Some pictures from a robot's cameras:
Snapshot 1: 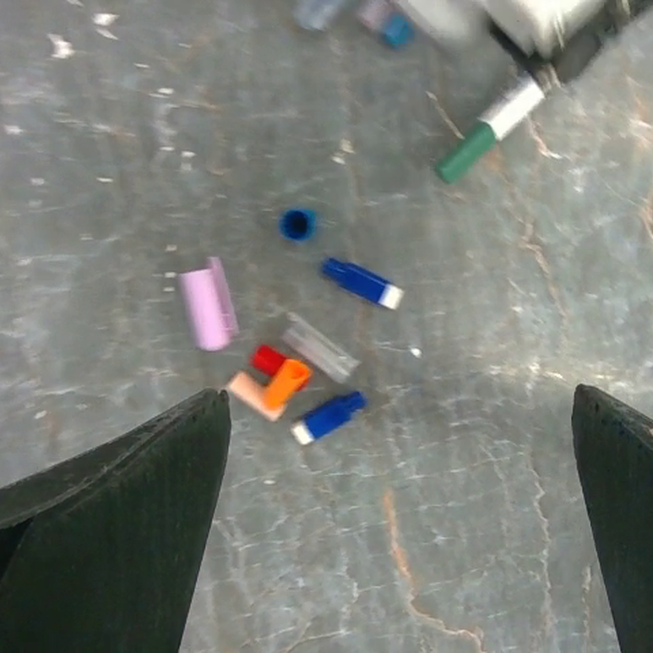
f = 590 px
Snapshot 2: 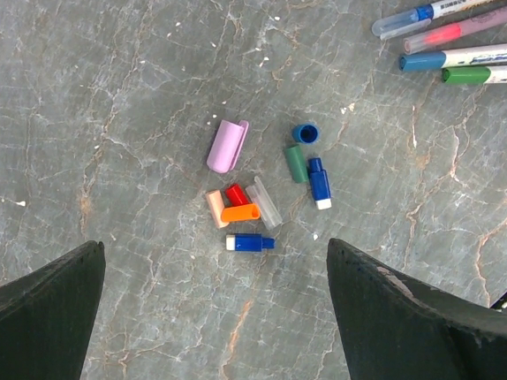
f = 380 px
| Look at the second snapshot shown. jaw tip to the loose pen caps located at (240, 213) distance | 158 millimetres |
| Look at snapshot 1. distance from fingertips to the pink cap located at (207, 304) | 165 millimetres |
